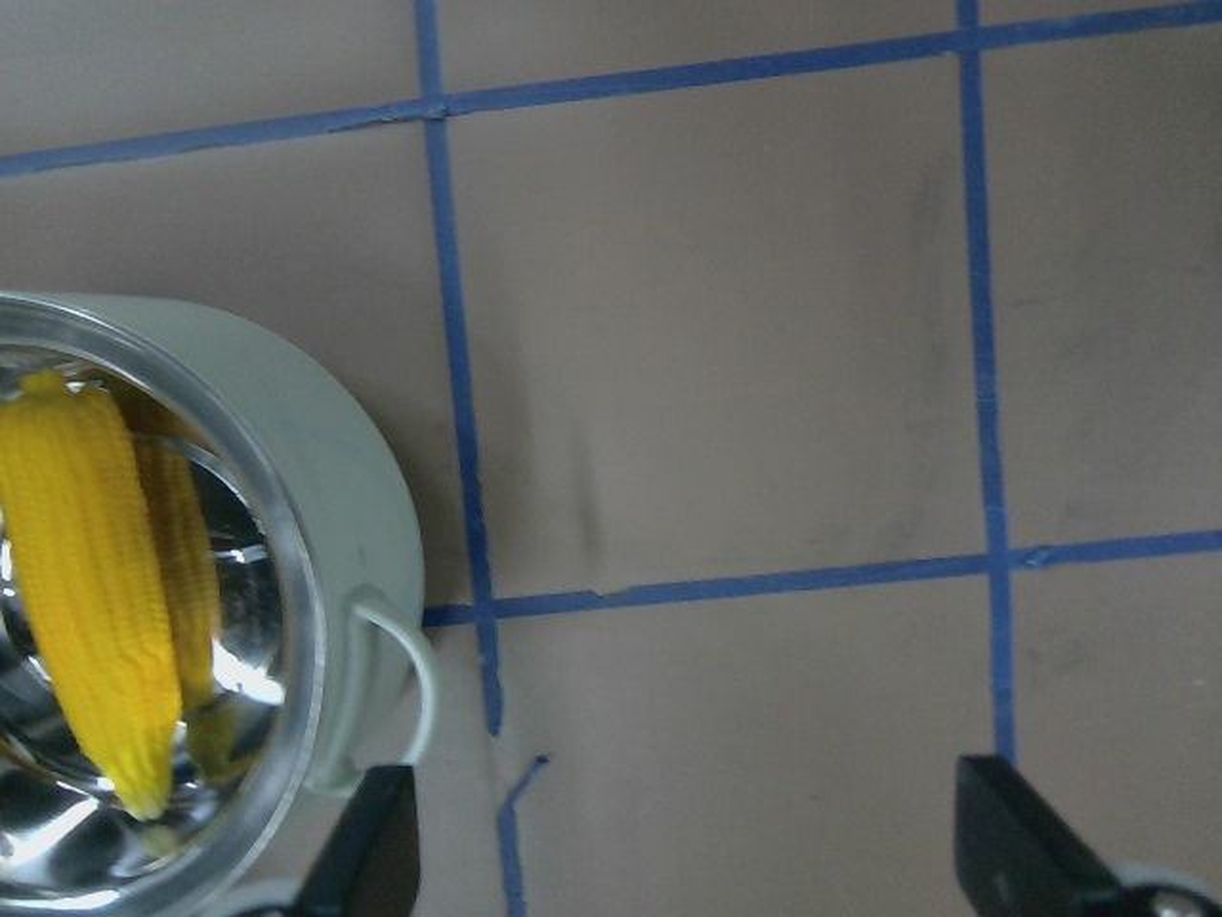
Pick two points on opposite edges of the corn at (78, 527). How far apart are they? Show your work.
True size ≈ 17.2 cm
Edge pixels: (43, 371), (145, 818)
Size in pixels = √((145 − 43)² + (818 − 371)²) = 458 px
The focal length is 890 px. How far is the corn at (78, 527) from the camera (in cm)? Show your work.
Distance from the camera = focal length × true size ÷ size in pixels = 890 × 17.2 ÷ 458 = 33.4 cm
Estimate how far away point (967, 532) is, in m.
0.41
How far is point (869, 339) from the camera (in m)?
0.41
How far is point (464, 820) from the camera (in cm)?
43.7
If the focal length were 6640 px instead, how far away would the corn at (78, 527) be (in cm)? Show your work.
Distance from the camera = focal length × true size ÷ size in pixels = 6640 × 17.2 ÷ 458 = 249.4 cm
